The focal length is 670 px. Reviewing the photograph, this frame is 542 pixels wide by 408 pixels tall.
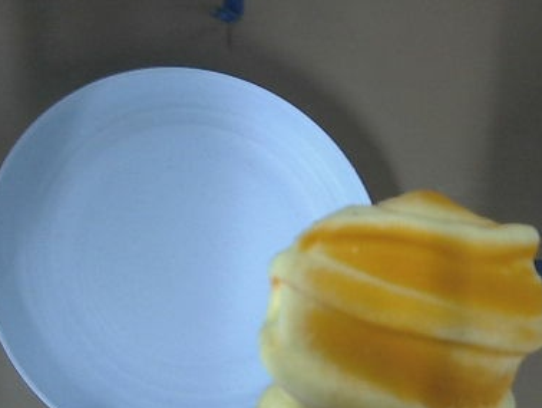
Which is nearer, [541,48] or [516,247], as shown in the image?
[516,247]

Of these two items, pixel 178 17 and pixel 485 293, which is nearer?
pixel 485 293

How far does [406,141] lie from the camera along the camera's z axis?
0.323m

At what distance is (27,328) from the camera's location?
35.3 cm

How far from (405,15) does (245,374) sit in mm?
198

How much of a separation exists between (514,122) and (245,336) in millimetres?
172

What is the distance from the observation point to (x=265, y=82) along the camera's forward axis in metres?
0.326

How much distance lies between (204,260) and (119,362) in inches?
2.91

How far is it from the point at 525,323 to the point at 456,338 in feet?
0.055

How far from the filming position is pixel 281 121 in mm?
323

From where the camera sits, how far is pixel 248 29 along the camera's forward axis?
32.3 cm

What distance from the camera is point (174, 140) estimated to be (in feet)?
1.098

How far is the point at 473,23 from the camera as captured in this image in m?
0.310

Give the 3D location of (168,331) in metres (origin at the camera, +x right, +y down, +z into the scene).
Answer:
(-0.054, 0.067, 0.353)

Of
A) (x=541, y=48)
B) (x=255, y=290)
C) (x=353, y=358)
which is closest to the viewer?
(x=353, y=358)

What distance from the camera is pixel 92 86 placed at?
12.79 inches

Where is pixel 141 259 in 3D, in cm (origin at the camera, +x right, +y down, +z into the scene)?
(-6.7, 2.9, 34.8)

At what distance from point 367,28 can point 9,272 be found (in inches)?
8.49

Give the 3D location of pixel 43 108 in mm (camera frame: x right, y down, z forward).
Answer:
(-112, -47, 340)

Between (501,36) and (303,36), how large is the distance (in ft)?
0.305

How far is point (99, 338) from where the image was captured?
35.7 cm

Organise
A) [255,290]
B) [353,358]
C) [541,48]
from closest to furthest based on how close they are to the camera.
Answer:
[353,358]
[541,48]
[255,290]

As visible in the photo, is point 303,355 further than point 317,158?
No
